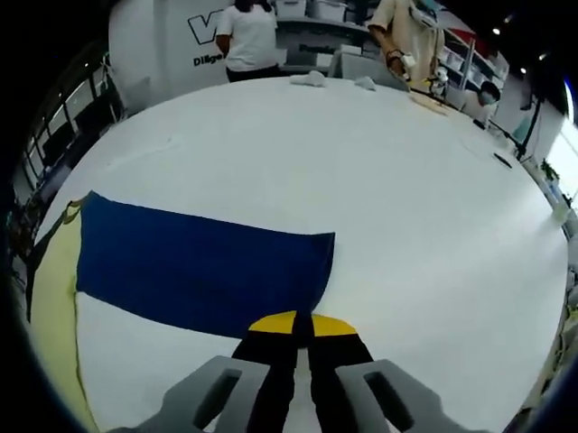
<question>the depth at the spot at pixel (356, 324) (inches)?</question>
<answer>It's 4.6 in away.</answer>
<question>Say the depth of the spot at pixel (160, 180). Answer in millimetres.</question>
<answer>I'd say 211 mm.</answer>
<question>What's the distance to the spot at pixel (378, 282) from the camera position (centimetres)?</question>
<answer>Roughly 13.6 cm.</answer>
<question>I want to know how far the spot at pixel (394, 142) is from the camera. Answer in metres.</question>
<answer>It's roughly 0.279 m from the lens.</answer>
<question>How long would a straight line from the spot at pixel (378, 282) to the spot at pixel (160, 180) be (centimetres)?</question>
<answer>28.9 cm</answer>
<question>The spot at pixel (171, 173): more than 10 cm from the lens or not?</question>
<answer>yes</answer>
